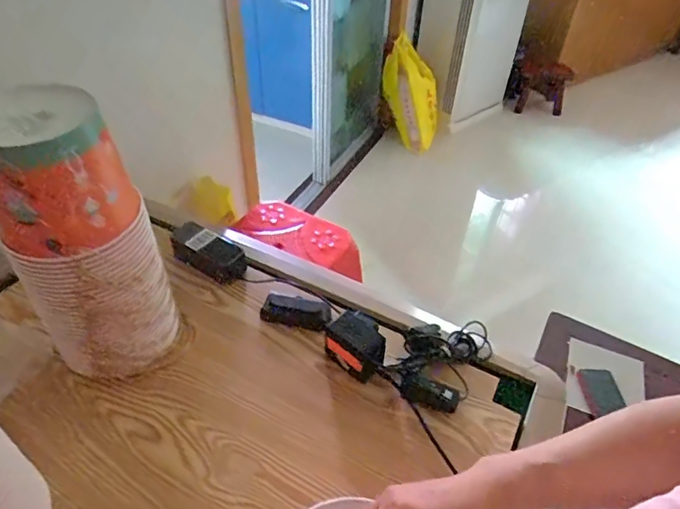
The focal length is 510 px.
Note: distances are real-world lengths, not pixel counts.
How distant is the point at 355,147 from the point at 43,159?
2.066 meters

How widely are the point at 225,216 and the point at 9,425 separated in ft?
2.760

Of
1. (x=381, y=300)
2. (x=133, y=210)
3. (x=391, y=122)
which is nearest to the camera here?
(x=133, y=210)

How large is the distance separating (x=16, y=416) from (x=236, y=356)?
27.9cm

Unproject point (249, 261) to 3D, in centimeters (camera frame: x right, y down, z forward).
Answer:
(-15.5, 1.3, 86.8)

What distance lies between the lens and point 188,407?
2.228ft

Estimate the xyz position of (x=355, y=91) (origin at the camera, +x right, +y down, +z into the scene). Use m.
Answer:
(0.071, -0.741, 2.306)

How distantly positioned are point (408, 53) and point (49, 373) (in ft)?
6.688

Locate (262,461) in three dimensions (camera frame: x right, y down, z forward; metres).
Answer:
(-0.096, 0.259, 0.633)

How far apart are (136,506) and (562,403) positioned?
579 millimetres

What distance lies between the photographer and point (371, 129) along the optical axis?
2.471m

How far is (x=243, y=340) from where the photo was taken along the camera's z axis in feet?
2.492

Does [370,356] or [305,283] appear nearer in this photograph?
[370,356]

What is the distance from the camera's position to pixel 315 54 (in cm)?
209.6

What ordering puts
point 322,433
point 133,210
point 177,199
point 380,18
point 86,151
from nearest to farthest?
1. point 86,151
2. point 133,210
3. point 322,433
4. point 177,199
5. point 380,18

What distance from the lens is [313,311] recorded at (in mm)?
786

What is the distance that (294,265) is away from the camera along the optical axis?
90.0 centimetres

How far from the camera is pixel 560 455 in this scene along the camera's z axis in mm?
406

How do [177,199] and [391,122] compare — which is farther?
[391,122]

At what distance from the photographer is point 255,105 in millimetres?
2471

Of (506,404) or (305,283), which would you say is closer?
(506,404)

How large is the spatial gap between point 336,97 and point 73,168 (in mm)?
1850

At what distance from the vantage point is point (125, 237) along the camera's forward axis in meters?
0.593
